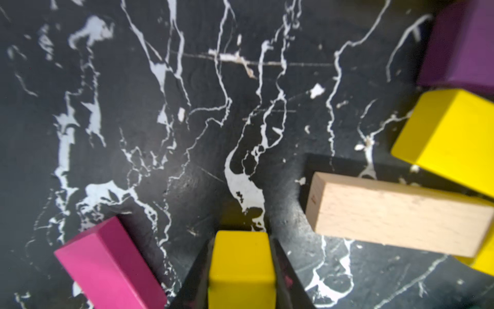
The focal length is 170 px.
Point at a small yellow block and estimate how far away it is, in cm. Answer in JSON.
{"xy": [242, 269], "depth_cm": 7.3}
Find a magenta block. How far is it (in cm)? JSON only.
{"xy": [112, 264], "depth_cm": 8.9}
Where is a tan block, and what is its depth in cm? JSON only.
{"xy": [395, 214], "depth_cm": 7.8}
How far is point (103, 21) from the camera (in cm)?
7.9
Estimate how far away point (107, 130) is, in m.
0.089
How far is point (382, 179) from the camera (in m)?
0.089
